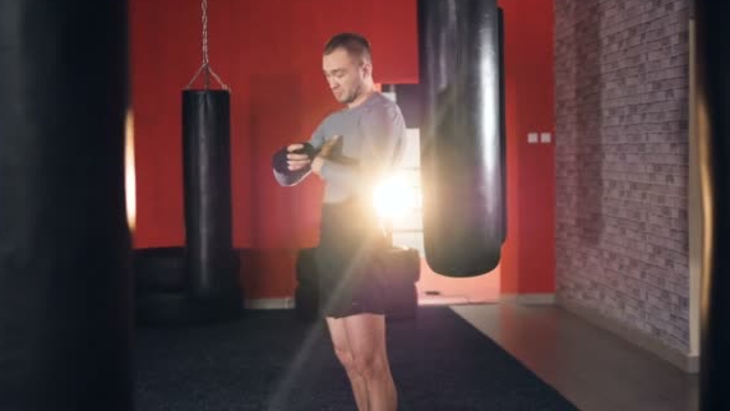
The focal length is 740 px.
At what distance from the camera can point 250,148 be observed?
6.03 m

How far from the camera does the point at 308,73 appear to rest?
6033 mm

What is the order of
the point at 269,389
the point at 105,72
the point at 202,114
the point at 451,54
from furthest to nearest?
the point at 202,114 → the point at 269,389 → the point at 451,54 → the point at 105,72

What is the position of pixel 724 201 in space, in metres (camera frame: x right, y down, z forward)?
(0.60, -0.01, 1.24)

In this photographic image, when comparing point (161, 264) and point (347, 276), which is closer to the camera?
point (347, 276)

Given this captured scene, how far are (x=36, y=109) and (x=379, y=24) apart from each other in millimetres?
5278

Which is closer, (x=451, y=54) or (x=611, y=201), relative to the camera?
(x=451, y=54)

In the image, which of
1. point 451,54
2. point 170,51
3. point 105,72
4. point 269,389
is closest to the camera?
point 105,72

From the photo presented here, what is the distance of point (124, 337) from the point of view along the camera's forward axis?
112 centimetres

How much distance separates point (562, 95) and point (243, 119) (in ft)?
8.49

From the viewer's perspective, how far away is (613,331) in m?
5.07

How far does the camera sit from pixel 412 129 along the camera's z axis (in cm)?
922

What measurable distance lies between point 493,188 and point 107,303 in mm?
1127

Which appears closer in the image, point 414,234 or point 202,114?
point 202,114

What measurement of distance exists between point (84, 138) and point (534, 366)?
365 cm

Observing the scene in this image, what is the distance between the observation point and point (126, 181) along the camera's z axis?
1.11 metres

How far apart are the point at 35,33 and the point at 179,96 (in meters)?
5.18

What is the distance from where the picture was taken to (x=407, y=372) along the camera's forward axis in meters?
4.10

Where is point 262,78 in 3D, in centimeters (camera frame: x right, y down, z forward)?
(-83, -103, 601)

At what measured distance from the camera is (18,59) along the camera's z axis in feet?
3.18

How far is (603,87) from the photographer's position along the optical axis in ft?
17.0

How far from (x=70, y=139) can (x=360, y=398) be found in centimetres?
174

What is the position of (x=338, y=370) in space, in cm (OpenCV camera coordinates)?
(-15, 93, 417)
